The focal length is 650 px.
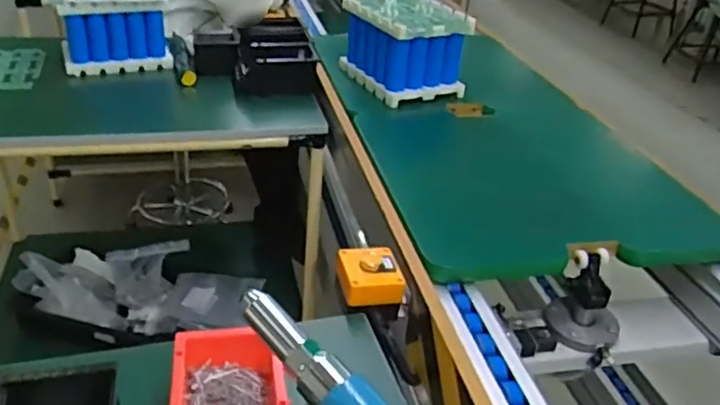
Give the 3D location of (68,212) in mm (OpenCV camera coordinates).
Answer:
(-1195, 39, 2617)

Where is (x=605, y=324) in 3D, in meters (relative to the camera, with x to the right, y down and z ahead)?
(0.371, 0.185, 0.997)

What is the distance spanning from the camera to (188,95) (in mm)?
1552

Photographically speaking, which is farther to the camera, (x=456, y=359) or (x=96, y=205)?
(x=96, y=205)

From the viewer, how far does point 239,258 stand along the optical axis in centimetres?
212.9

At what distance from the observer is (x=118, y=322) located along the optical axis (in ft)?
5.47

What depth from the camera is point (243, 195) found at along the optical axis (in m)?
2.66

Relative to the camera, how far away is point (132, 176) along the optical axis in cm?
260.4

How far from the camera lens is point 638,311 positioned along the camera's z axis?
3.858ft

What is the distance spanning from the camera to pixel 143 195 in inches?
96.86

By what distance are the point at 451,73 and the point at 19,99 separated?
96.9 cm

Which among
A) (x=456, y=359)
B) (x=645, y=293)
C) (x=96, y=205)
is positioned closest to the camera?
(x=456, y=359)

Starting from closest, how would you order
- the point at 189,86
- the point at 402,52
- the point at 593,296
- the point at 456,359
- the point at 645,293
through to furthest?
the point at 456,359, the point at 593,296, the point at 645,293, the point at 402,52, the point at 189,86

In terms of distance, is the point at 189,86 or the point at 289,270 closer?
the point at 189,86

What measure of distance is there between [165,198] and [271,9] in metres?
0.85

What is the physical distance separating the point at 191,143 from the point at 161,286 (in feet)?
2.04

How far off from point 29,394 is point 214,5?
59.84 inches

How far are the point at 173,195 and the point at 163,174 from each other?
0.09m

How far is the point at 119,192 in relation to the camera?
260.8 cm

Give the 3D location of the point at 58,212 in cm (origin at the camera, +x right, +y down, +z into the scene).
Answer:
(-123.2, 4.2, 260.4)

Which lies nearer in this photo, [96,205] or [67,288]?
[67,288]

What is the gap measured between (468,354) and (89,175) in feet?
7.29

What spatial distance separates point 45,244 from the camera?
2030 mm
